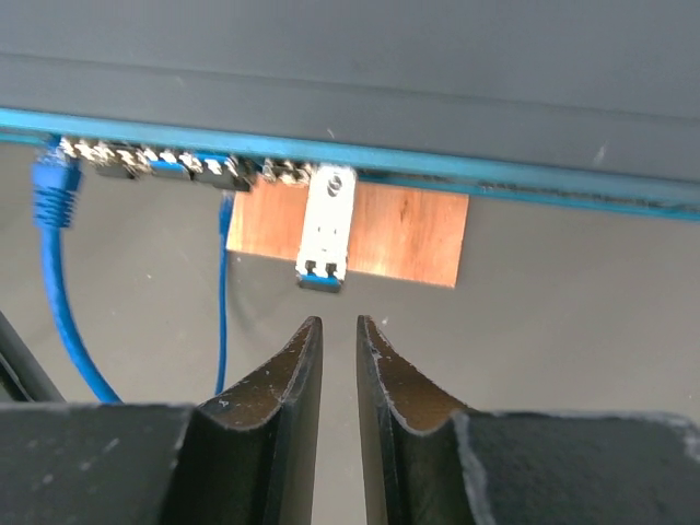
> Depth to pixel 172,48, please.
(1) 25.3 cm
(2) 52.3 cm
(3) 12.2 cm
(3) 12.2 cm
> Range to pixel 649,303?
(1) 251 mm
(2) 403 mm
(2) 403 mm
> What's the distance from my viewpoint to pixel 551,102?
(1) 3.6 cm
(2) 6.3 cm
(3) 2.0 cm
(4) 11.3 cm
(4) 11.3 cm
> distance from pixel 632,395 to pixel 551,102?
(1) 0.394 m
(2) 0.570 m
(1) 0.394 m
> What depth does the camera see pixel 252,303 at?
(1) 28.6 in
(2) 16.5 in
(2) 16.5 in
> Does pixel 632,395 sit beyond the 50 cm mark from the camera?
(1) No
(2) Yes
(1) No
